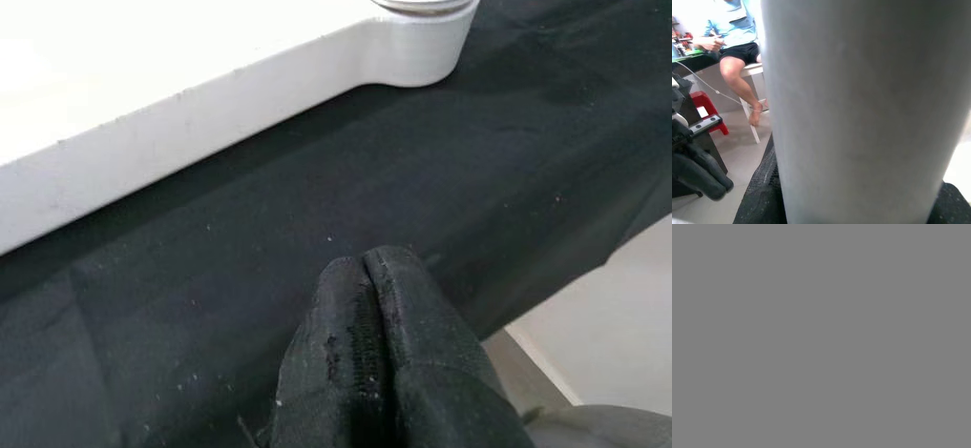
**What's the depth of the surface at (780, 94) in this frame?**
Roughly 0.056 m.

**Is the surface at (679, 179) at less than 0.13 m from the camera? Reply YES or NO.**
NO.

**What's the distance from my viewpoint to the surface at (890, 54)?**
Roughly 0.044 m.

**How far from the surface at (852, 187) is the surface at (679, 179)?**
Roughly 0.224 m.

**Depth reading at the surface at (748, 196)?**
Roughly 0.061 m.

